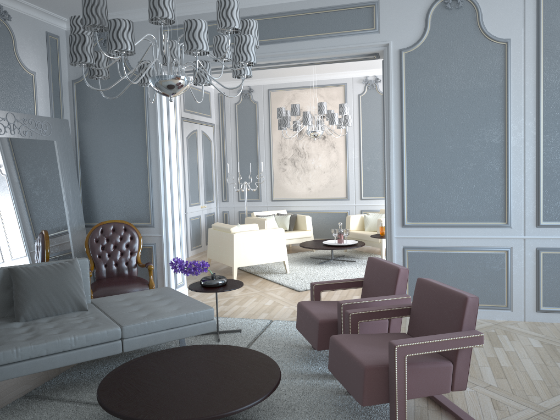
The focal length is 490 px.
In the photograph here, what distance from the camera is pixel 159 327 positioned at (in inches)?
116

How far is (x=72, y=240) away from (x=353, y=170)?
14.8 ft

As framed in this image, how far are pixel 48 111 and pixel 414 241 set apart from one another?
11.4ft

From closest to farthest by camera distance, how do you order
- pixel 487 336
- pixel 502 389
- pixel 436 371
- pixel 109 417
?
pixel 436 371
pixel 109 417
pixel 502 389
pixel 487 336

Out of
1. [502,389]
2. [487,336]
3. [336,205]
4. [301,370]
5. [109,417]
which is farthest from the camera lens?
[336,205]

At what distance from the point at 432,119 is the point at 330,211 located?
4050 millimetres

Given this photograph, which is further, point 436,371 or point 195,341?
point 195,341

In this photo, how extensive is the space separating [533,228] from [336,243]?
120 inches

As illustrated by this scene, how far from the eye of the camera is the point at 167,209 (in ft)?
15.1

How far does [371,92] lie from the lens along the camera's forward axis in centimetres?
752

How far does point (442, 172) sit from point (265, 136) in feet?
14.8

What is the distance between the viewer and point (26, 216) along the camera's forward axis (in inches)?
160

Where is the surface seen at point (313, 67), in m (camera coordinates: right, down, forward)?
(0.50, -2.10, 7.17)

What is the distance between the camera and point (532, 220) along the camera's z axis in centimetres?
375

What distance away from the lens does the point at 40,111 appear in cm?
439

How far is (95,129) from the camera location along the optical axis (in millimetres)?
4711

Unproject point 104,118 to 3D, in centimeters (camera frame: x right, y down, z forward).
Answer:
(-169, -88, 467)

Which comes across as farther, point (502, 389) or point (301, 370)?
point (301, 370)

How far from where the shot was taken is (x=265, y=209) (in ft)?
26.7

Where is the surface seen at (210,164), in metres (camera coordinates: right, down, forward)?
(-1.15, -0.76, 8.09)

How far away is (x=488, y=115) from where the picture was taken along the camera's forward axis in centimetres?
377

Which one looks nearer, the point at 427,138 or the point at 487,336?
the point at 487,336

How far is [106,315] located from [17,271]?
61 centimetres
